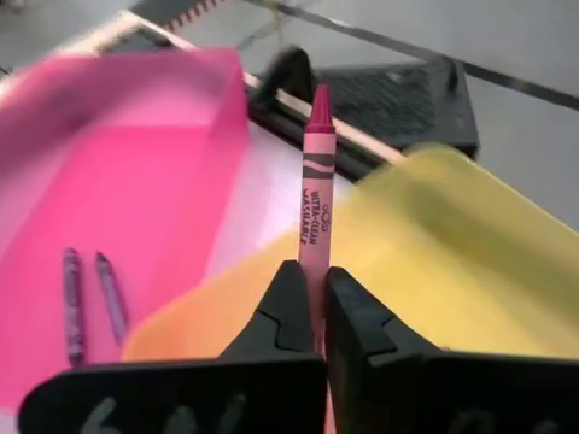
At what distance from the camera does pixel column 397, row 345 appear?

about 2.5 in

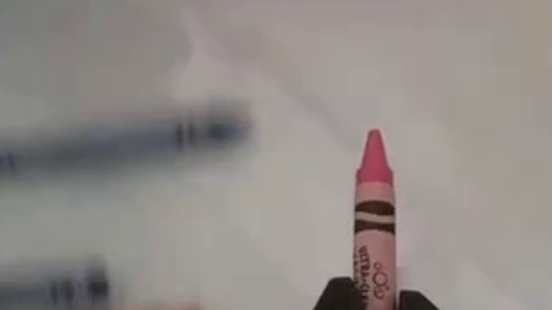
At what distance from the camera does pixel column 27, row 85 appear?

about 10.0 in

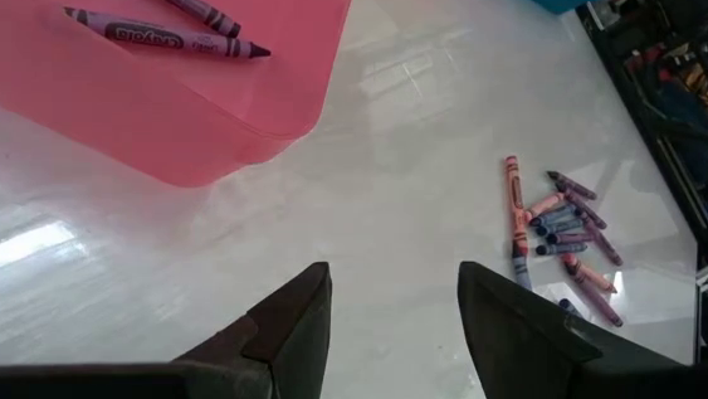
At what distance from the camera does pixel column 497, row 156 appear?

about 12.7 in

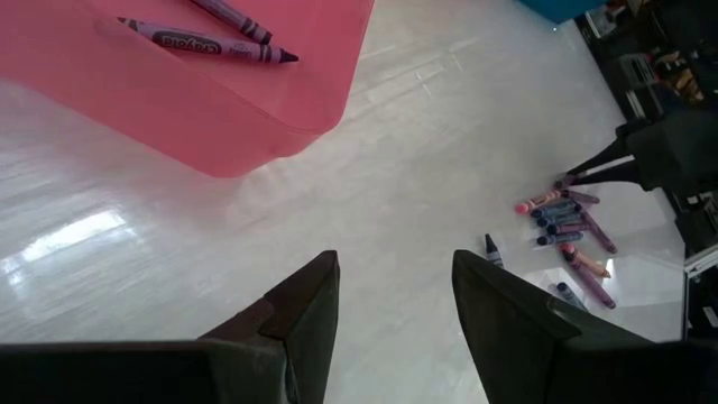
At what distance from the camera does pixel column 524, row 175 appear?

about 14.1 in

